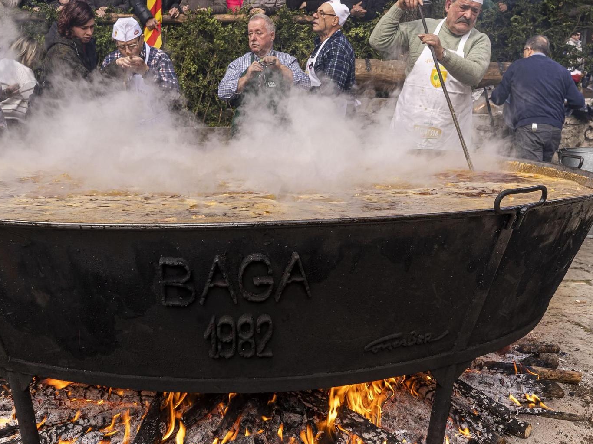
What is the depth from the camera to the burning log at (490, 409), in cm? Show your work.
Edges: (455, 381), (529, 435)
Physical span across the view ≈ 42.8 cm
Apparent span = √((529 − 455)² + (435 − 381)²) = 92 px
Focal length ≈ 590 px
Distance = focal length × physical span / apparent span = 590 × 42.8 / 92 = 274.5 cm
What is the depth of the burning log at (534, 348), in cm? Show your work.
Edges: (513, 348), (560, 348)
Physical span across the view ≈ 27.8 cm
Apparent span = 560 − 513 = 47 px
Distance = focal length × physical span / apparent span = 590 × 27.8 / 47 = 349.0 cm
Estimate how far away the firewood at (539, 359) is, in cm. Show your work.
Edges: (519, 361), (558, 366)
Physical span across the view ≈ 21.9 cm
Apparent span = √((558 − 519)² + (366 − 361)²) = 39 px
Distance = focal length × physical span / apparent span = 590 × 21.9 / 39 = 331.3 cm
